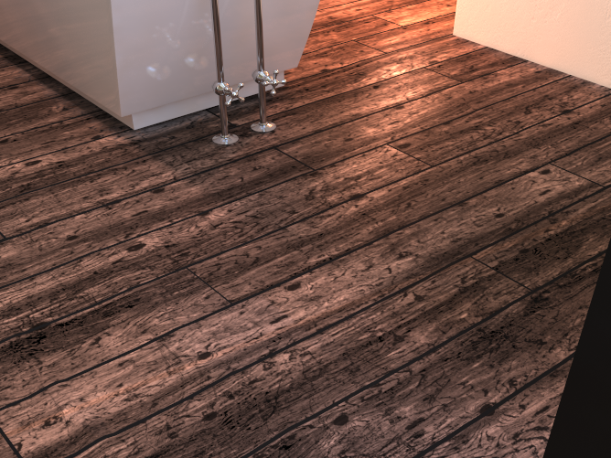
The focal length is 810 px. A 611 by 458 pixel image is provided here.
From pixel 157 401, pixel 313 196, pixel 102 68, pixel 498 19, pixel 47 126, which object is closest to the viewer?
pixel 157 401

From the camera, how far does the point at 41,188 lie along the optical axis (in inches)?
96.3

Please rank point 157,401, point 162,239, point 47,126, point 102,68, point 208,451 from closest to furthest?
point 208,451 < point 157,401 < point 162,239 < point 102,68 < point 47,126

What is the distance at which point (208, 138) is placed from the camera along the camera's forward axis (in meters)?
2.74

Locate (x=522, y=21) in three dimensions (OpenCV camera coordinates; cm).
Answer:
(88, -83, 331)

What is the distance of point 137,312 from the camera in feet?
6.33

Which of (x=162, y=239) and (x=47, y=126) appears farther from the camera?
(x=47, y=126)

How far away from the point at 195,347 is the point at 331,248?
52 centimetres

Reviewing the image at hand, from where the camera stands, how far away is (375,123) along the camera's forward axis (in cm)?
283

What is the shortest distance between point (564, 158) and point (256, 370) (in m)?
1.37

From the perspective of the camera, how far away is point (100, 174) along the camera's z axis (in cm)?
252

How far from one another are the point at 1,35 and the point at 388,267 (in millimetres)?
2029

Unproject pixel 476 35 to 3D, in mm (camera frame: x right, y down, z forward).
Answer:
(733, -830, 3527)

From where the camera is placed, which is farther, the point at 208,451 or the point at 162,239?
the point at 162,239

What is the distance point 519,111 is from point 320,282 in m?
1.27

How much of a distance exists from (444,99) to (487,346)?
1.42 m

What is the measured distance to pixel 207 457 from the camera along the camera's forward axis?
1.55m

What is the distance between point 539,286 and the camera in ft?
6.60

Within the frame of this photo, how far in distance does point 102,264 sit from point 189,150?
676mm

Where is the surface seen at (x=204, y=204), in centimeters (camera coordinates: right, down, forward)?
(-29, -7, 236)

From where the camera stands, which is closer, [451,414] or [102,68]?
[451,414]

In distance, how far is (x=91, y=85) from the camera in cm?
273

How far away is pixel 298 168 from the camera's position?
255cm
